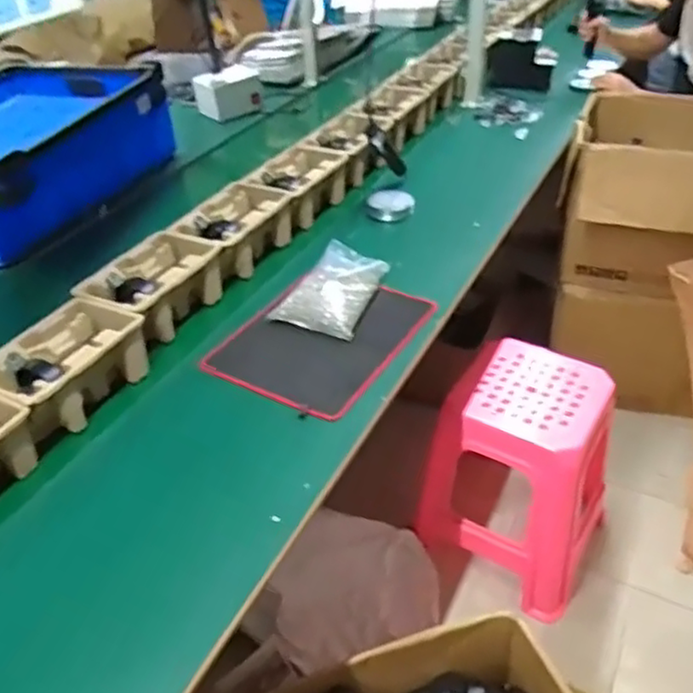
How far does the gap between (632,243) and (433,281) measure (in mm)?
696

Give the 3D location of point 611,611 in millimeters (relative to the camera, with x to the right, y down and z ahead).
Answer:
(593, 593, 1519)

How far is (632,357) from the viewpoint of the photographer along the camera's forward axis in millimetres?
1826

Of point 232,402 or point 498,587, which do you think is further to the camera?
point 498,587

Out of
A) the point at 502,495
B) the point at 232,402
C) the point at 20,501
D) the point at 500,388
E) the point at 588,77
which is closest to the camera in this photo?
the point at 20,501

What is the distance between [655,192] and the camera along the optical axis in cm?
156.8

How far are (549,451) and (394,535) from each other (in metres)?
0.424

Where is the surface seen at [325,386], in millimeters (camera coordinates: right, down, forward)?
(-32, 63, 1051)

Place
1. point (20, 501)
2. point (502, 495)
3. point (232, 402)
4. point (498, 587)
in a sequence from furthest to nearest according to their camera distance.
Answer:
point (502, 495) → point (498, 587) → point (232, 402) → point (20, 501)

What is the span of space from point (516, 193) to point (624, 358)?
24.11 inches

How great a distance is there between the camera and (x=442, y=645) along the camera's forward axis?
3.741 ft

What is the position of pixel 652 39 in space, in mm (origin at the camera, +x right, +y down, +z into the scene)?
(924, -927, 2052)

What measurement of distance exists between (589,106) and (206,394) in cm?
131.7

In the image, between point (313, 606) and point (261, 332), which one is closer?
point (261, 332)

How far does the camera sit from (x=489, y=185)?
1570mm

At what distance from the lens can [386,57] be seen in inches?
98.48

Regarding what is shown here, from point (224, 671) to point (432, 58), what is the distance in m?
1.667

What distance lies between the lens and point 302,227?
4.700 ft

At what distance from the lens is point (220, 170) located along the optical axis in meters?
1.867

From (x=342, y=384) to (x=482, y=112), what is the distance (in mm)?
1140

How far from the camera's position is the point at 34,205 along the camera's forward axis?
4.404 feet

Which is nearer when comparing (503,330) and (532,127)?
(532,127)

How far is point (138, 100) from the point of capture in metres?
1.518
